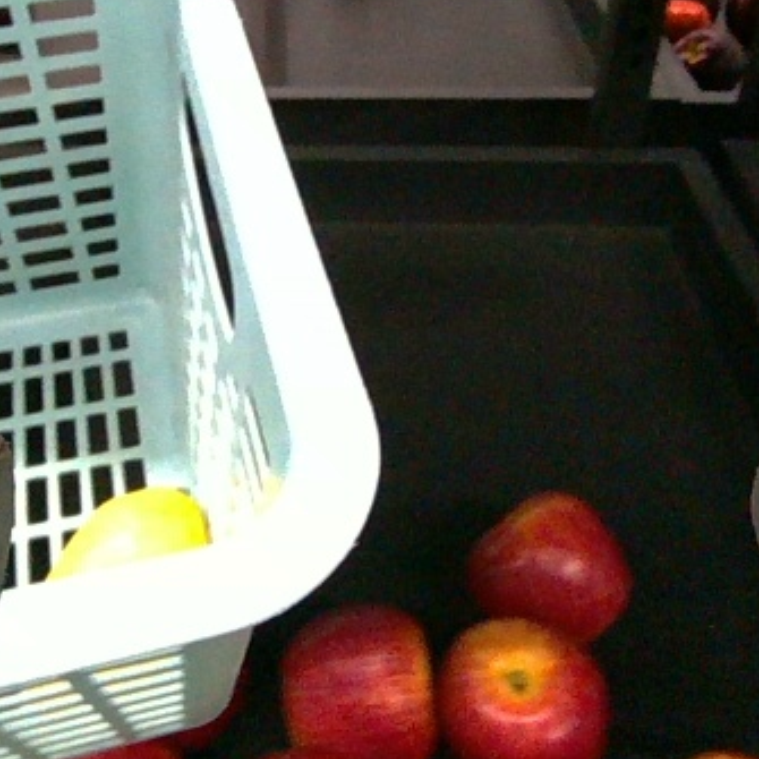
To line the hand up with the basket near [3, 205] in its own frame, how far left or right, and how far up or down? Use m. Left: 0.143 meters / down: 0.103 meters.
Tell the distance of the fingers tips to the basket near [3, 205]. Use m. Around 0.331 meters.
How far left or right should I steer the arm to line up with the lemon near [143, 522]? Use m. Left: 0.073 meters.
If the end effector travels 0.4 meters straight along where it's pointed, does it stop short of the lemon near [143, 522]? No.
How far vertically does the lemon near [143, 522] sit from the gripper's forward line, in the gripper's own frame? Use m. Down: 0.190 meters.
